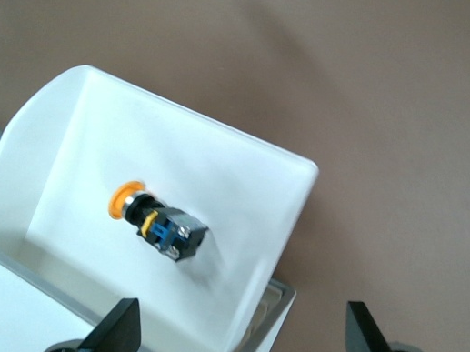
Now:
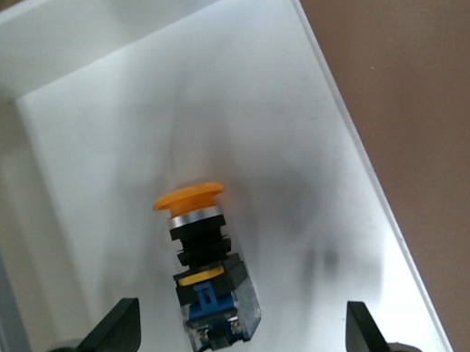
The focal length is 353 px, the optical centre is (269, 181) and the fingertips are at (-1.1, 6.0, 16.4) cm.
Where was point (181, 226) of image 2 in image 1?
[126, 211]
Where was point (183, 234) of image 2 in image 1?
[128, 213]
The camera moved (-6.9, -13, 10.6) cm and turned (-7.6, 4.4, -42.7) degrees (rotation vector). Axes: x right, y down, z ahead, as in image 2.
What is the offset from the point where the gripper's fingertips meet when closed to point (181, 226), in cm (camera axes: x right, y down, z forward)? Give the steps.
Match in image 1: (126, 211)
Lens distortion: small
With the camera's turn undone = (126, 211) rotated by (7.6, -4.4, 42.7) degrees = (129, 48)
Disparity in y = 48 - 226 = -178 px
Pixels from centre = 48 - 181 = -133 px
Depth = (focal length * move down - pixels from centre * move ahead) / disparity = (353 * (-13) - (-133) * 10.6) / (-178) = (-4589 - (-1409.8)) / (-178) = -3179.2 / (-178) = 17.9 cm
Right of the camera = (x - centre x) * depth / focal length = (181 - 269) * 17.9 / 353 = -4.5 cm
Down from the camera = (y - centre y) * depth / focal length = (226 - 181) * 17.9 / 353 = 2.3 cm
From the fingertips = (right, down, depth) - fingertips = (-4.5, 2.3, 17.9) - (-1.1, 6.0, 16.4) = (-3.4, -3.7, 1.5) cm
Between the fingers? no
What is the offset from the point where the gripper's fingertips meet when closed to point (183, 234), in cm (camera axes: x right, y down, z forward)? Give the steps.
Match in image 1: (128, 213)
Lens distortion: small
With the camera's turn undone = (128, 213) rotated by (7.6, -4.4, 42.7) degrees = (129, 51)
Disparity in y = 51 - 234 = -183 px
Pixels from centre = 51 - 181 = -130 px
Depth = (focal length * move down - pixels from centre * move ahead) / disparity = (353 * (-13) - (-130) * 10.6) / (-183) = (-4589 - (-1378)) / (-183) = -3211 / (-183) = 17.5 cm
Right of the camera = (x - centre x) * depth / focal length = (183 - 269) * 17.5 / 353 = -4.3 cm
Down from the camera = (y - centre y) * depth / focal length = (234 - 181) * 17.5 / 353 = 2.6 cm
From the fingertips = (right, down, depth) - fingertips = (-4.3, 2.6, 17.5) - (-1.1, 6.0, 16.4) = (-3.2, -3.4, 1.1) cm
Between the fingers? no
